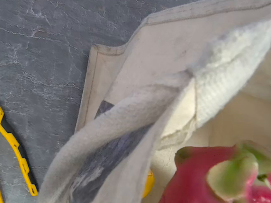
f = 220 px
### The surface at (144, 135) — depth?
Approx. 86 mm.

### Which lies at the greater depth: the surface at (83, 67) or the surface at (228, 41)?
The surface at (83, 67).

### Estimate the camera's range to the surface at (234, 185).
Approx. 121 mm.

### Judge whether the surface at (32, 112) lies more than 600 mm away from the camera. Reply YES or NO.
NO.

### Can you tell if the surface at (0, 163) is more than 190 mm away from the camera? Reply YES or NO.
YES.

